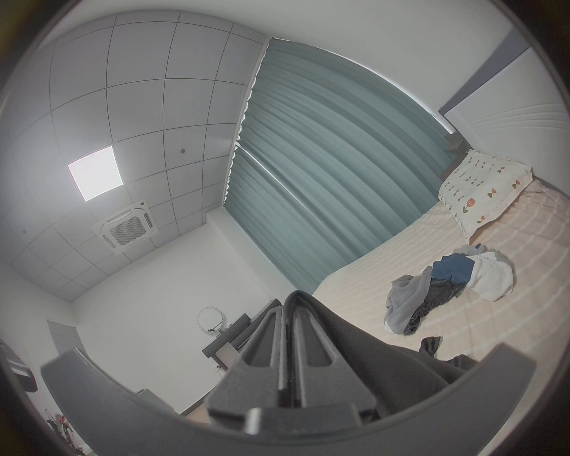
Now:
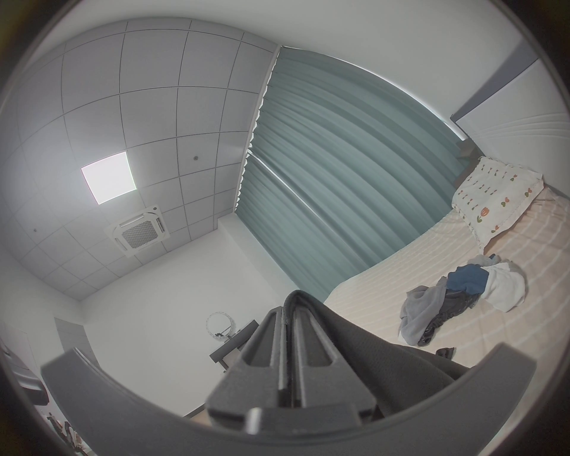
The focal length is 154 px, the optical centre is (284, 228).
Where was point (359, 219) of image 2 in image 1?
[346, 211]
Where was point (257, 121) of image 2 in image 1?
[246, 113]
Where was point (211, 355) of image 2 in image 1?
[203, 351]
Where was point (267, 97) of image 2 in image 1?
[255, 89]
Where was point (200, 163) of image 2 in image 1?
[187, 156]
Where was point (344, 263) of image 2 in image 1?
[332, 255]
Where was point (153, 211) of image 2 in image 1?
[140, 206]
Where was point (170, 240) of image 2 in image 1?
[158, 236]
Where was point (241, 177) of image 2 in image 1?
[229, 170]
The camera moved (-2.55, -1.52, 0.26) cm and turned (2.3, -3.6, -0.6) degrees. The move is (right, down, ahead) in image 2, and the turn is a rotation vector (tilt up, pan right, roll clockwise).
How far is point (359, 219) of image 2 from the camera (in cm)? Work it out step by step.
In image 1: (346, 211)
Lens distortion: small
Corrected for the turn = (346, 211) rotated by (-2.3, 3.6, 0.6) degrees = (357, 218)
Parallax in x = 357 - 359 = -2 px, too small to triangulate
Depth ≈ 168.5 cm
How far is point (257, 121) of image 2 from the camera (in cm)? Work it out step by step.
In image 1: (246, 113)
Lens distortion: too large to triangulate
Depth ≈ 205.2 cm
